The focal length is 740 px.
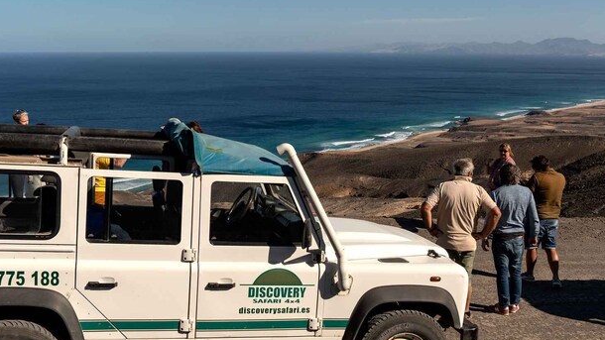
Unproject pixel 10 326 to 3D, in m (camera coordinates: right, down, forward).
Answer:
(-2.16, 1.16, 5.52)

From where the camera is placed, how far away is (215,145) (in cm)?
597

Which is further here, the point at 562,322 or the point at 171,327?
the point at 562,322

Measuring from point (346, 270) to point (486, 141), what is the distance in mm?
44692

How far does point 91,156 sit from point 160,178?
87 cm

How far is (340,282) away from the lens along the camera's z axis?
5829mm

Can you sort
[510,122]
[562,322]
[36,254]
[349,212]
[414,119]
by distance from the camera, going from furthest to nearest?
[414,119], [510,122], [349,212], [562,322], [36,254]

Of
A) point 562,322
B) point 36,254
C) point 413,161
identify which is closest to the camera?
point 36,254

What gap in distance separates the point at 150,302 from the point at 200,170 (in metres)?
1.08

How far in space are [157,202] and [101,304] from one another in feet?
2.95

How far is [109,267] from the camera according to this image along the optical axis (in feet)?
18.3

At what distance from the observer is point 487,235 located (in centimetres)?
804

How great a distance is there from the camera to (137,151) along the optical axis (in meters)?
6.04

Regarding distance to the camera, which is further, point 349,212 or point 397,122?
point 397,122

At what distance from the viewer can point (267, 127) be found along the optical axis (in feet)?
225

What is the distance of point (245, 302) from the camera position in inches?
229

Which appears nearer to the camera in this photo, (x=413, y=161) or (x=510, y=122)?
(x=413, y=161)

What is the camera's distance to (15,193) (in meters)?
6.21

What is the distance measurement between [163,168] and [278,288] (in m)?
1.48

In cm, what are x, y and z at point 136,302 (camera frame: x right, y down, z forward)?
(-126, 101, 566)

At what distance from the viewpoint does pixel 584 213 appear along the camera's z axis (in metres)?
19.1

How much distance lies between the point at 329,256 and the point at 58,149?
2250 millimetres

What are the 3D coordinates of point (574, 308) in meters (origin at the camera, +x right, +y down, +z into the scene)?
(3.40, 1.73, 9.18)
